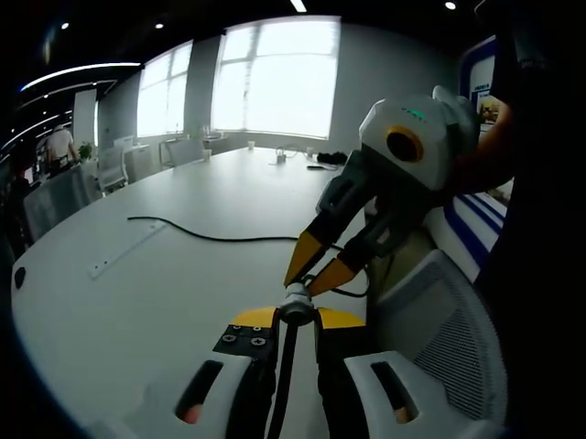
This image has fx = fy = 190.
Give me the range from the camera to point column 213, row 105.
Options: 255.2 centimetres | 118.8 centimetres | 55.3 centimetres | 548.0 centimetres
255.2 centimetres
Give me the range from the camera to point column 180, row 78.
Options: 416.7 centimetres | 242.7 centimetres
242.7 centimetres
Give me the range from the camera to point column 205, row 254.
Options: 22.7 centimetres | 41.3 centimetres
41.3 centimetres
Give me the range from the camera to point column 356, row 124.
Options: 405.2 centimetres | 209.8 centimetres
209.8 centimetres
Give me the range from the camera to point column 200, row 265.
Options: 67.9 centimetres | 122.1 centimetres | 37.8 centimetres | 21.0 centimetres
37.8 centimetres
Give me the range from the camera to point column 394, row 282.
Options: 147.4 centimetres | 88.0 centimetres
147.4 centimetres
